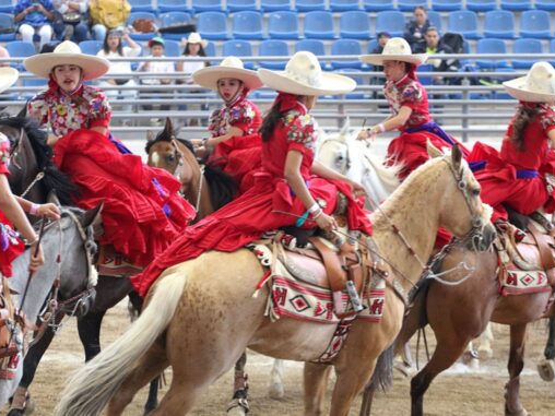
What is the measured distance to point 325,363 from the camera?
7.02 metres

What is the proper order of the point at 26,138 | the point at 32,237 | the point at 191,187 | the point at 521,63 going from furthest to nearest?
the point at 521,63 → the point at 191,187 → the point at 26,138 → the point at 32,237

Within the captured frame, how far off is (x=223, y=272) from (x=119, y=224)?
1.96 m

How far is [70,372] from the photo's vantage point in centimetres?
1009

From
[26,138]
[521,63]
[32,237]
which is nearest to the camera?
[32,237]

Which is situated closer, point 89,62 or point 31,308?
point 31,308

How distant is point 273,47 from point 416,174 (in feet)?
36.2

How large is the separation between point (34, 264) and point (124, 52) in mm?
10718

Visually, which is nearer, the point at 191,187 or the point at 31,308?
the point at 31,308

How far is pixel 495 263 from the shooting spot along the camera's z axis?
27.4 ft

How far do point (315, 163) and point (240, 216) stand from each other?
0.63m

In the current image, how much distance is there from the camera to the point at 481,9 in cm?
2010

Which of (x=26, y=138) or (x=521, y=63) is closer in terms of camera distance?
(x=26, y=138)

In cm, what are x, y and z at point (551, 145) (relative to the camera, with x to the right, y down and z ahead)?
(210, -48, 876)

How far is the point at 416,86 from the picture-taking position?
9805 mm

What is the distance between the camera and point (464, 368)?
35.2ft

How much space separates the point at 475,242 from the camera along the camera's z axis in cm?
742

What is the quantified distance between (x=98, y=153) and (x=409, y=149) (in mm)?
2961

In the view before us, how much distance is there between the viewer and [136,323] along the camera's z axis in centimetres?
610

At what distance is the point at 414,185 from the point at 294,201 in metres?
0.99

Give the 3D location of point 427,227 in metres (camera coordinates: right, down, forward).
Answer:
(0.96, 0.13, 7.30)

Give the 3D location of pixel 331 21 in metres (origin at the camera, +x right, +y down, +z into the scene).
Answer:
(0.91, -3.15, 19.21)

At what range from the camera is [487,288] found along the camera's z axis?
27.2 feet
